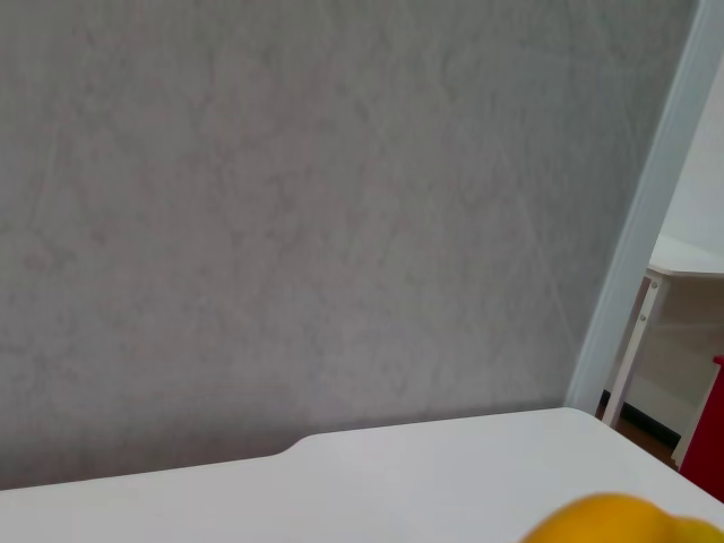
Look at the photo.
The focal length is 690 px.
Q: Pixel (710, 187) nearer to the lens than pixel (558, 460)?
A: No
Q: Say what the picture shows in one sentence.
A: It shows a white tabletop against a grey partition, with a blurry orange-yellow shape at the bottom and another white table in the background on the right.
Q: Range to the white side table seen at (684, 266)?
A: About 1778 mm
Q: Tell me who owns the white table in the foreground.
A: Can't tell from the photo.
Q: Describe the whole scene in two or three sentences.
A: A white tabletop stands in front of a grey, mottled partition with a pale frame along its right edge. A blurry, rounded orange-yellow shape pokes up at the bottom right. Beyond the partition, another white table and part of something red are visible.
